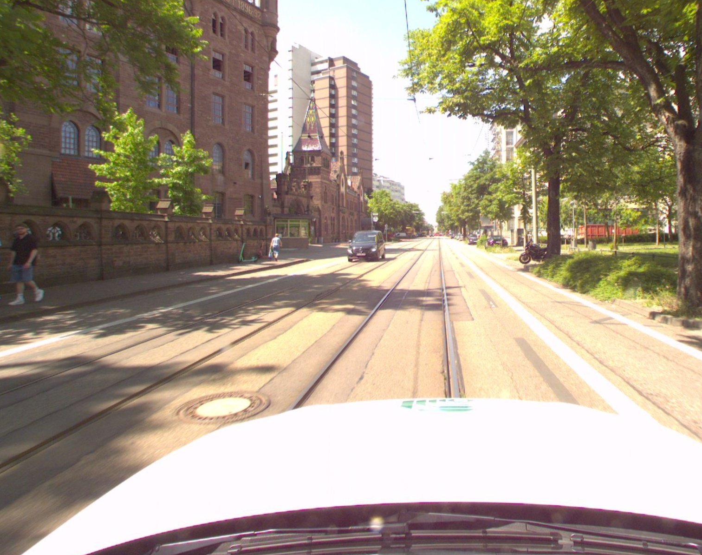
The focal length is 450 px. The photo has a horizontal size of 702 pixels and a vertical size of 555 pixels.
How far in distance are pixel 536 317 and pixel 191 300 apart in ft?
27.5

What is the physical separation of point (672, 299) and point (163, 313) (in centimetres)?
1055

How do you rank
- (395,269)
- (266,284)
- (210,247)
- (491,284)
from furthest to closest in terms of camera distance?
1. (210,247)
2. (395,269)
3. (266,284)
4. (491,284)

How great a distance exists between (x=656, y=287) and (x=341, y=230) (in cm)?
5992

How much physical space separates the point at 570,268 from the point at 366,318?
327 inches

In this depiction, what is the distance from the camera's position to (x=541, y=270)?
17.0 m

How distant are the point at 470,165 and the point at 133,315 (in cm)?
4468

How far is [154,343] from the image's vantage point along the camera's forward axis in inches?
284

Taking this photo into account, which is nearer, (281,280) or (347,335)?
(347,335)

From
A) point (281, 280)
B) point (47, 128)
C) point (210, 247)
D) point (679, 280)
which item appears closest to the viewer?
point (679, 280)

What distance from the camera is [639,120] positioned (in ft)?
38.4

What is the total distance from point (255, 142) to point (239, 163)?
269cm

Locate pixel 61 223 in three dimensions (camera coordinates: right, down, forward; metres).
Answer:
(-8.24, -1.65, 14.76)

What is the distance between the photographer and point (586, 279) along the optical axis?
11.8 meters

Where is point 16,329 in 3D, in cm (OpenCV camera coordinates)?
(-588, 85, 948)

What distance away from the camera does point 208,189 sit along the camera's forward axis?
36.0 metres

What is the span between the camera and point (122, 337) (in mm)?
7958

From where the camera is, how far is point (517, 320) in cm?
764

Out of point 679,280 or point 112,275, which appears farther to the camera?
point 112,275

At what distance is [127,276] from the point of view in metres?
17.4

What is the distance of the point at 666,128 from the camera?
7846 millimetres

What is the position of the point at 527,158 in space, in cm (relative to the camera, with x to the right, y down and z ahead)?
(871, -576, 2075)

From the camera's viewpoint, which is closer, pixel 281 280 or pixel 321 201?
pixel 281 280
